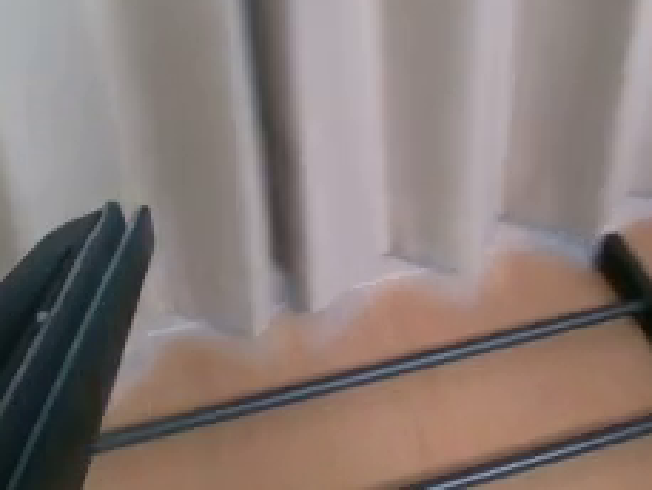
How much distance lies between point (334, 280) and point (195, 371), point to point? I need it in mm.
195 mm
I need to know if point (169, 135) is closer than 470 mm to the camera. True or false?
False
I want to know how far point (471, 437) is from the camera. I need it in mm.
1004 mm
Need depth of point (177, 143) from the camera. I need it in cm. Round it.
95 cm
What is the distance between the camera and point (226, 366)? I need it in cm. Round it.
111 cm
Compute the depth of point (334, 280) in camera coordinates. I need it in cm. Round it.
110 cm
